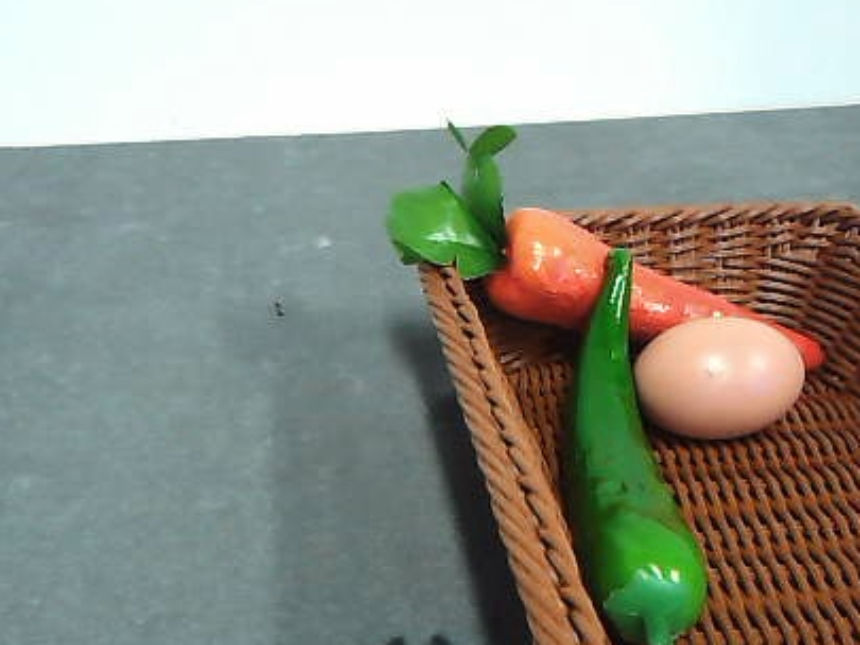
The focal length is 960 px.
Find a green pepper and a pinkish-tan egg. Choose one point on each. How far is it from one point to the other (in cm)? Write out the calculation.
Green pepper: at (642, 559), depth ≈ 25.1 cm
Pinkish-tan egg: at (716, 376), depth ≈ 33.6 cm
Gap in the image plane ≈ 6.9 cm
Depth gap = 33.6 - 25.1 = 8.5 cm
Straight-line distance = √(gap in the image plane² + depth gap²) = √(6.9² + 8.5²) = 10.9 cm
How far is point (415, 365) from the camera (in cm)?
43.4
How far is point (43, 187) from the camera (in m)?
0.633
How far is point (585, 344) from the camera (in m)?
0.356
